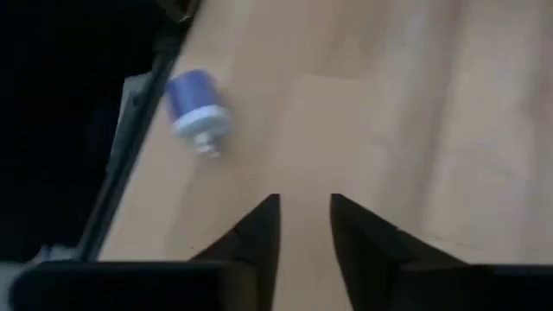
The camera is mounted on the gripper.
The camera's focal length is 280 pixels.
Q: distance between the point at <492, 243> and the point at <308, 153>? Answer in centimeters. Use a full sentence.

From the point at <492, 243> to the point at <308, 153> it is 10.4 centimeters.

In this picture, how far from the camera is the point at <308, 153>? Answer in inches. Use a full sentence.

From the viewpoint of this photo, the point at <308, 153> is 6.6 inches away.

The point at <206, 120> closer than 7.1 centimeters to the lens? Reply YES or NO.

NO

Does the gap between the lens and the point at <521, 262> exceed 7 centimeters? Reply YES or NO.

YES

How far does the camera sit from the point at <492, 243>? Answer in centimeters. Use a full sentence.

Seen from the camera, the point at <492, 243> lies at a depth of 13.6 centimeters.

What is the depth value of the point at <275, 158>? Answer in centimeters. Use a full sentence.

The depth of the point at <275, 158> is 17.3 centimeters.

